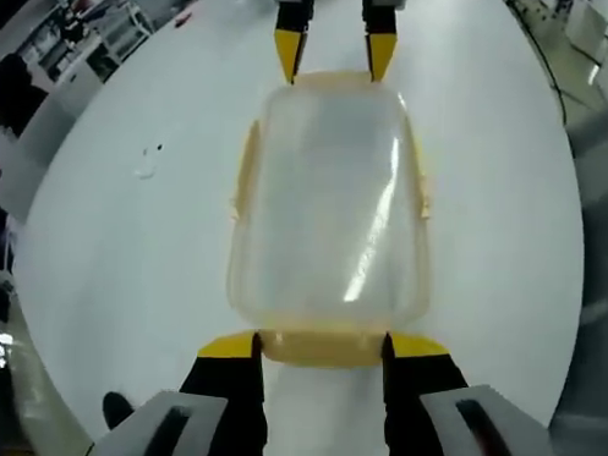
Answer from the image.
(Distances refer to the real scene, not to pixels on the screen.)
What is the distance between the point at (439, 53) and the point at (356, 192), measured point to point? 326 mm
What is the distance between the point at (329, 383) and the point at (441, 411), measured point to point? 165 mm
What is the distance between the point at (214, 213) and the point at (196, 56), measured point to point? 418 mm
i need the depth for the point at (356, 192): 195 mm
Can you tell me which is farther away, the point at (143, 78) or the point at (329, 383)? The point at (143, 78)
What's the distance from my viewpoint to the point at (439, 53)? 305 mm
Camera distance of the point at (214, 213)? 273 mm
